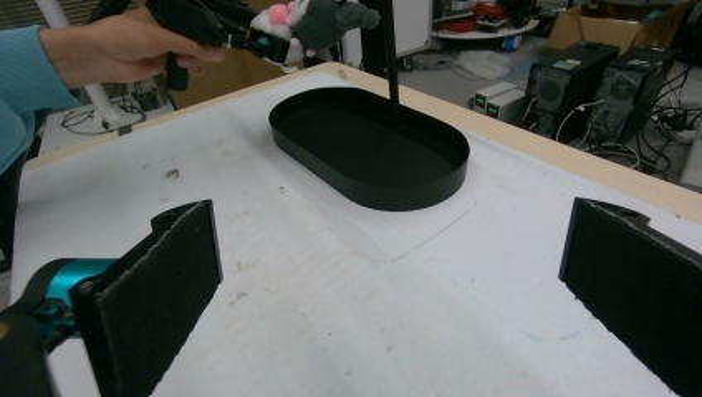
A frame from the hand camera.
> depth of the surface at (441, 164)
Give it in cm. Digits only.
41.5
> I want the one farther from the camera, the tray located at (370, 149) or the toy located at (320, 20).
tray
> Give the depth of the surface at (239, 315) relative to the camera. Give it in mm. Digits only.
280
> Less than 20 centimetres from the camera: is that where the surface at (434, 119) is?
nope
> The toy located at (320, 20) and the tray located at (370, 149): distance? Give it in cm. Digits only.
16.0
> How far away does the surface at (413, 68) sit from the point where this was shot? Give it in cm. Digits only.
254.1
